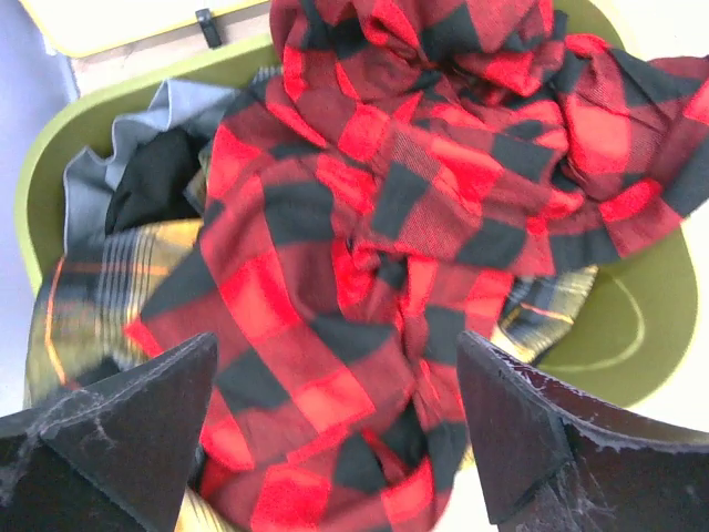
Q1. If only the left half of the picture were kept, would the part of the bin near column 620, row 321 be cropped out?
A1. yes

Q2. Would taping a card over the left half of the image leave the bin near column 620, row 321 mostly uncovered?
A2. yes

